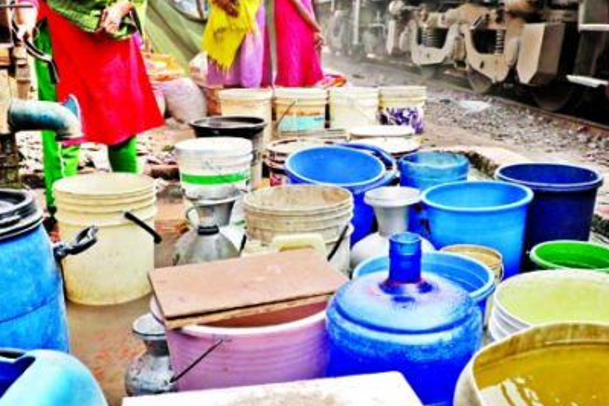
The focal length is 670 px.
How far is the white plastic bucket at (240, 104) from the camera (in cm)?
462.1
